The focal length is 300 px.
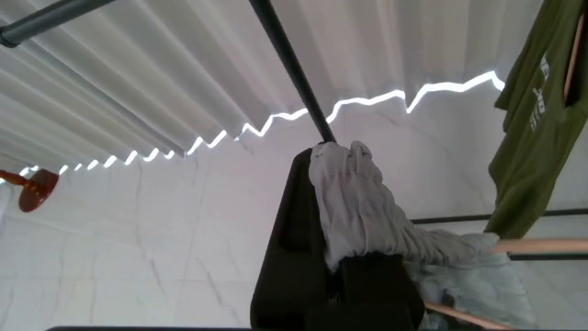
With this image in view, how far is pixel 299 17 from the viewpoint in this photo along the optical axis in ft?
3.460

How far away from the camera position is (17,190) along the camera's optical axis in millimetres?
2344

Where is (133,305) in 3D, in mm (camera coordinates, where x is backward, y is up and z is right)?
(-1454, -678, -790)

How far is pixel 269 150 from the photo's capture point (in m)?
1.614

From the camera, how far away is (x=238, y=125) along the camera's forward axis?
1.684 metres

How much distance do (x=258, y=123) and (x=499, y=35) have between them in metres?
1.148

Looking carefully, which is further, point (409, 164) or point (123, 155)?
point (123, 155)

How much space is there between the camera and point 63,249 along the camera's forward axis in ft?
5.976

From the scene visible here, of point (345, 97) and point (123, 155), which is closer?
point (345, 97)

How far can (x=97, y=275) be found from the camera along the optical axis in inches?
63.95

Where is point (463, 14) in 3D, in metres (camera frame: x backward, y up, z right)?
(-1.047, 0.553, 0.609)

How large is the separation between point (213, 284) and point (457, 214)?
3.542ft

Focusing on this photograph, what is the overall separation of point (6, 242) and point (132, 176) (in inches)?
43.15

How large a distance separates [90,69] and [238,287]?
115.2 centimetres

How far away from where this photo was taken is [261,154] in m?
1.620

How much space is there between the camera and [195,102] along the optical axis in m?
1.500

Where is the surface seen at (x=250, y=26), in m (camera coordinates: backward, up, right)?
(-1.113, 0.538, -0.162)

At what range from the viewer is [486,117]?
1247 millimetres

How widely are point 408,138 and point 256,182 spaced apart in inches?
30.19

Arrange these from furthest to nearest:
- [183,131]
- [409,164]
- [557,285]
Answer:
[183,131] → [409,164] → [557,285]

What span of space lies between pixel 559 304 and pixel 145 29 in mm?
1688

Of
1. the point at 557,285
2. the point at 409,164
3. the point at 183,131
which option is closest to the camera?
the point at 557,285

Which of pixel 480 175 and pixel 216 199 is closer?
pixel 480 175
